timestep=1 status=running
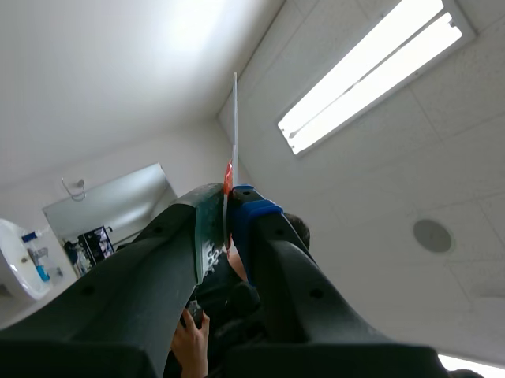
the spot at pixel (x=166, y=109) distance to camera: 2.09 m
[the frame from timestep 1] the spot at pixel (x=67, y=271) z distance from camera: 2.17 m
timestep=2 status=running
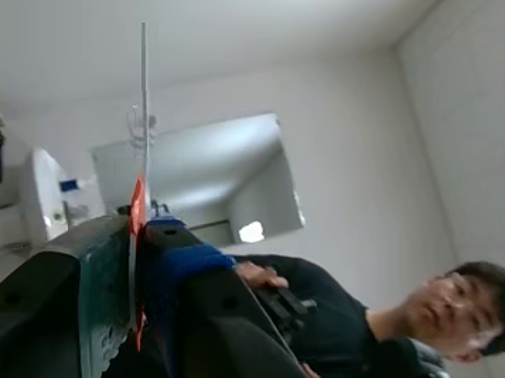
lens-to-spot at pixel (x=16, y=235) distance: 2.28 m
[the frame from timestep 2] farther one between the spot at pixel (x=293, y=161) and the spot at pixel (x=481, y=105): the spot at pixel (x=293, y=161)
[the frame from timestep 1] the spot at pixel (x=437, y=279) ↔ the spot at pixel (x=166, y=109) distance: 1.89 m
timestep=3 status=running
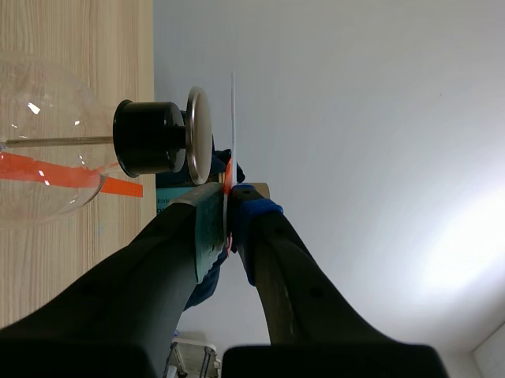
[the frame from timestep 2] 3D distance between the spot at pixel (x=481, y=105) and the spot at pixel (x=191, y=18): 1.12 m
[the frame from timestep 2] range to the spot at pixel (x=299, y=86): 2.64 m
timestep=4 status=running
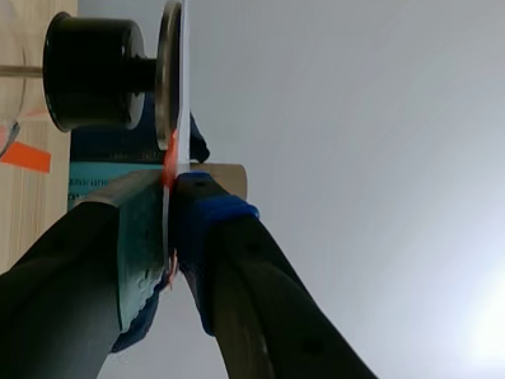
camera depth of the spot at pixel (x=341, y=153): 1.18 m
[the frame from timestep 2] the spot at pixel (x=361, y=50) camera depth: 2.64 m
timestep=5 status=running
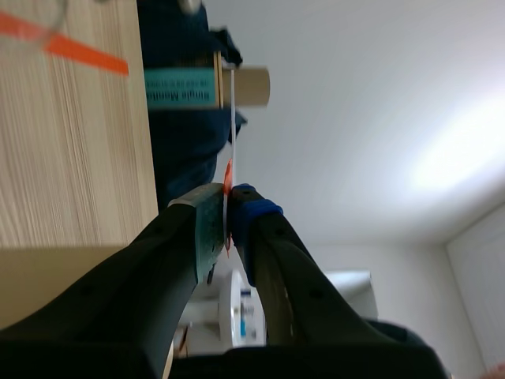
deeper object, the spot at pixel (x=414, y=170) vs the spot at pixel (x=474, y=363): the spot at pixel (x=474, y=363)
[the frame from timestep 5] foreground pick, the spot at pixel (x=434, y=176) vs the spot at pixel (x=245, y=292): the spot at pixel (x=434, y=176)
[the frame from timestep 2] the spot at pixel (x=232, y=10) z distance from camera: 2.01 m
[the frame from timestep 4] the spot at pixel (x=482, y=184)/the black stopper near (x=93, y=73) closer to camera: the black stopper near (x=93, y=73)
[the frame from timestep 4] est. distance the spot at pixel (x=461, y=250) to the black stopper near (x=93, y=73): 1.38 m
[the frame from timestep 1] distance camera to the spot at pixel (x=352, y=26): 1.29 m
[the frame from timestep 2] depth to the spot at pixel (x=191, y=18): 2.01 m
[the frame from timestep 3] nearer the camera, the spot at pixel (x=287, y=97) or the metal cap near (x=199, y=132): the metal cap near (x=199, y=132)
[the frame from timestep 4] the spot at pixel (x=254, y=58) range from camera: 1.03 m
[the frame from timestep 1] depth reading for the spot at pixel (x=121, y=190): 2.48 m
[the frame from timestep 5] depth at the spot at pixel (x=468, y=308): 2.20 m
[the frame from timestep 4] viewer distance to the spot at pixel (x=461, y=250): 1.38 m
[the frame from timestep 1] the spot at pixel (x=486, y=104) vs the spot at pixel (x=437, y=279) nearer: the spot at pixel (x=486, y=104)
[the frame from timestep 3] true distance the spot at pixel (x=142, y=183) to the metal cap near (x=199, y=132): 0.36 m
